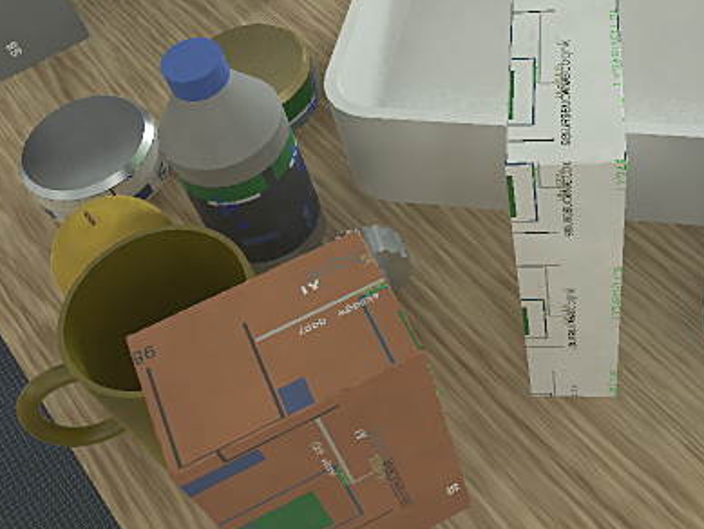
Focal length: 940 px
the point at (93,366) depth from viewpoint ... 46.2 centimeters
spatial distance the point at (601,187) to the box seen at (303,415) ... 13.1 centimeters
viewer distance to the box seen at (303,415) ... 32.4 centimeters
